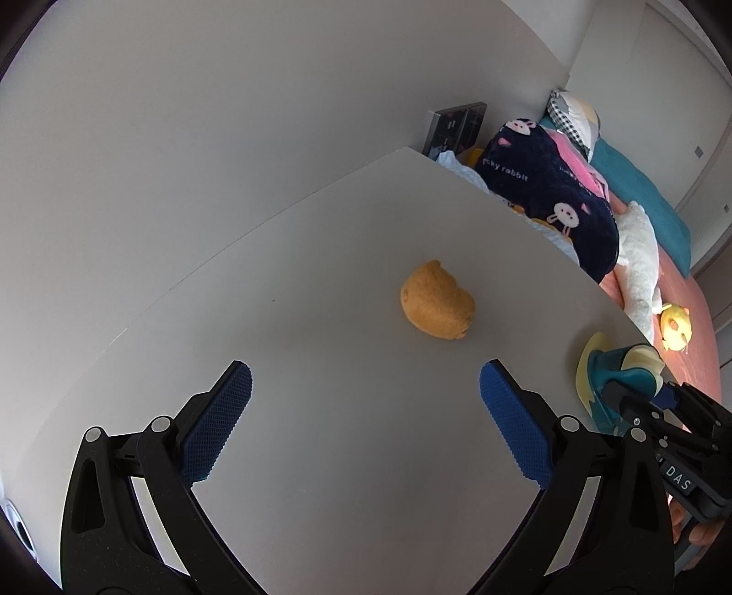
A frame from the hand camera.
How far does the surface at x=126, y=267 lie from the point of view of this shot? 4.5 in
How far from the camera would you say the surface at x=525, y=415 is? 2.8 in
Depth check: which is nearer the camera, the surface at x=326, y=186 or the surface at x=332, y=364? The surface at x=332, y=364
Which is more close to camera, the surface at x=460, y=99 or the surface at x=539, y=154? The surface at x=460, y=99
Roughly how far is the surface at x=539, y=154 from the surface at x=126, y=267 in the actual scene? 20.1 in
